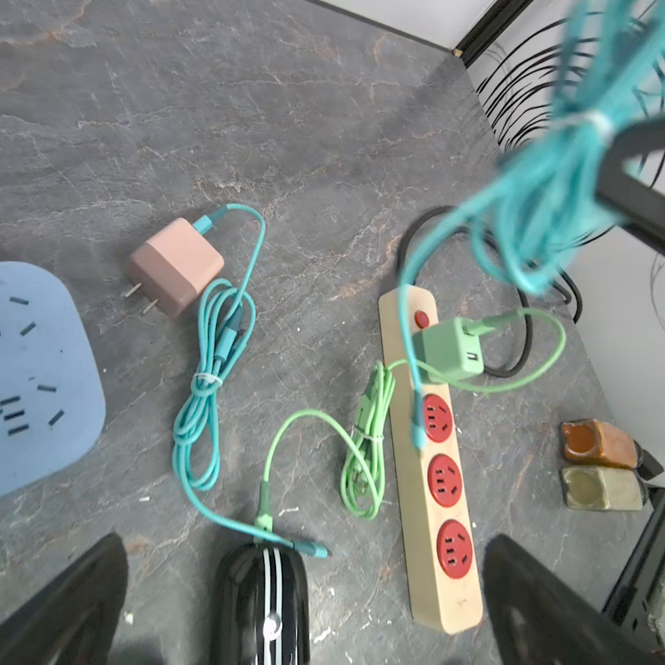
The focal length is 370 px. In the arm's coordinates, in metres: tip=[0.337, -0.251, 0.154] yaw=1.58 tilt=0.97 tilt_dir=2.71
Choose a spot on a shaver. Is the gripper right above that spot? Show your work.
Shaver: at (263, 604)
Where the gripper would land: (172, 516)
Offset right in the picture: about 0.045 m
Offset up in the picture: about -0.040 m
Picture right, in the arm's axes = (cos(yaw), sin(yaw)) = (cos(1.58), sin(1.58)) = (-0.009, 1.000)
Picture up, in the arm's axes = (-sin(yaw), cos(yaw)) = (-1.000, -0.009)
Move = offset right * picture right + offset up * picture up = 0.045 * (-0.009, 1.000) + (-0.040) * (-1.000, -0.009) = (0.040, 0.045) m
Target = tip + move = (0.337, -0.251) + (0.040, 0.045) = (0.377, -0.206) m
Length of the move = sqrt(0.040^2 + 0.045^2) = 0.060 m
Lined up (within 0.02 m)? 0.060 >= 0.02, so no
